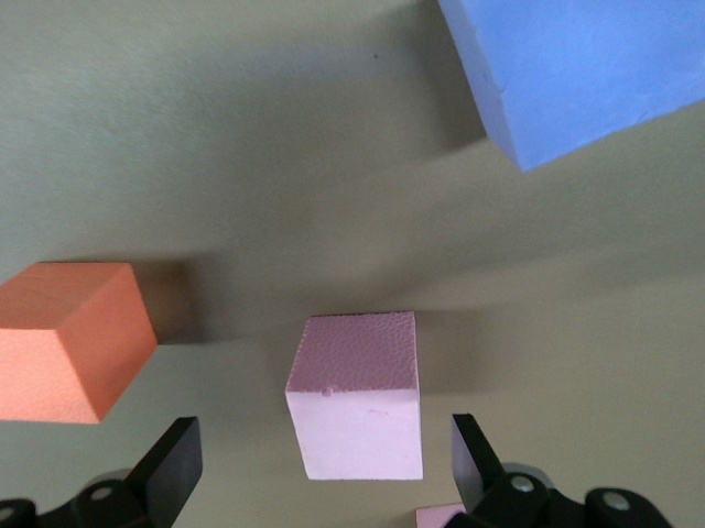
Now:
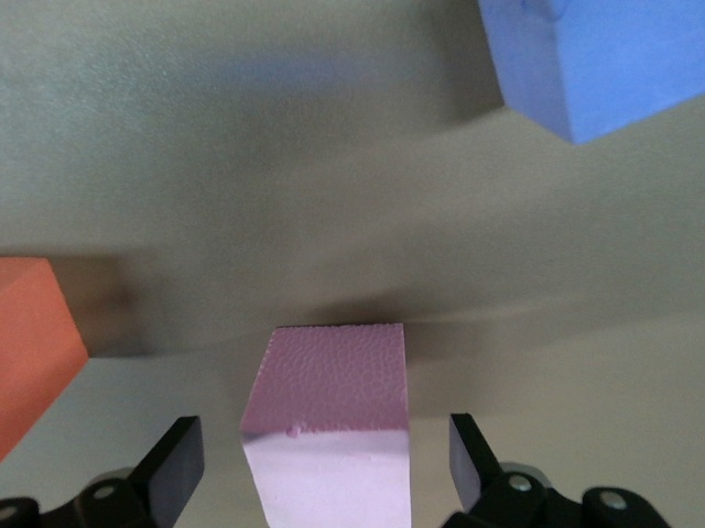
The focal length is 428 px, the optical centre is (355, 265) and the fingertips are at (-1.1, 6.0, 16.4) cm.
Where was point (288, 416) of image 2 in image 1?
[323, 381]
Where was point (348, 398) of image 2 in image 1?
[369, 367]
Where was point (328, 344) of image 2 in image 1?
[353, 329]
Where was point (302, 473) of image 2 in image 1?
[334, 428]
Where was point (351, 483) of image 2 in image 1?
[373, 432]
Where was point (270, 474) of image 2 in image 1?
[309, 429]
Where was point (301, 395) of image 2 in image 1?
[332, 366]
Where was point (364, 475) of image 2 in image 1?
[383, 429]
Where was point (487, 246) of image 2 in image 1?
[480, 247]
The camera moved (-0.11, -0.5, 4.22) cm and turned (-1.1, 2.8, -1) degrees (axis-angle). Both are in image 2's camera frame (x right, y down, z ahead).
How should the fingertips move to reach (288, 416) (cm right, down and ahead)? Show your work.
Match in image 1: (323, 381)
Lens distortion: small
Corrected for the turn = (323, 381) rotated by (1.1, -2.8, 1) degrees = (300, 372)
Parallax in y = 372 - 416 = -44 px
Pixels from centre = 372 - 265 = 107 px
Depth = (focal length * move down - pixels from centre * move ahead) / parallax = (428 * (-0.5) - 107 * 4.22) / (-44) = (-214 - 451.54) / (-44) = -665.54 / (-44) = 15.1 cm
Right of the camera = (x - centre x) * depth / focal length = (288 - 355) * 15.1 / 428 = -2.4 cm
Down from the camera = (y - centre y) * depth / focal length = (416 - 265) * 15.1 / 428 = 5.3 cm
From the fingertips = (right, down, depth) - fingertips = (-2.4, 5.3, 15.1) - (-1.1, 6.0, 16.4) = (-1.3, -0.7, -1.3) cm
Between the fingers? yes
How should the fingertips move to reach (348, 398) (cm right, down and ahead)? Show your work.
Match in image 1: (369, 367)
Lens distortion: small
Corrected for the turn = (369, 367) rotated by (1.1, -2.8, 1) degrees = (346, 358)
Parallax in y = 358 - 398 = -40 px
Pixels from centre = 358 - 265 = 93 px
Depth = (focal length * move down - pixels from centre * move ahead) / parallax = (428 * (-0.5) - 93 * 4.22) / (-40) = (-214 - 392.46) / (-40) = -606.46 / (-40) = 15.2 cm
Right of the camera = (x - centre x) * depth / focal length = (348 - 355) * 15.2 / 428 = -0.2 cm
Down from the camera = (y - centre y) * depth / focal length = (398 - 265) * 15.2 / 428 = 4.7 cm
From the fingertips = (right, down, depth) - fingertips = (-0.2, 4.7, 15.2) - (-1.1, 6.0, 16.4) = (0.9, -1.3, -1.2) cm
Between the fingers? maybe
